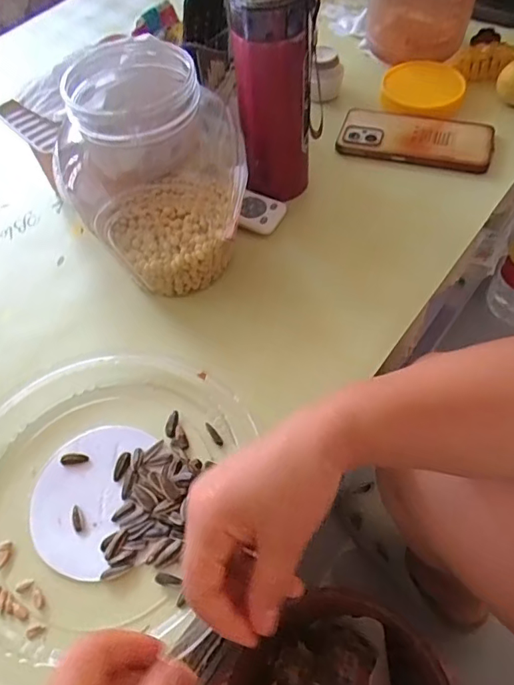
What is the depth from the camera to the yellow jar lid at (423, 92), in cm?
58.4
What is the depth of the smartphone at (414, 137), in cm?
55.6
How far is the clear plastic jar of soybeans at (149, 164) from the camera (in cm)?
42.1
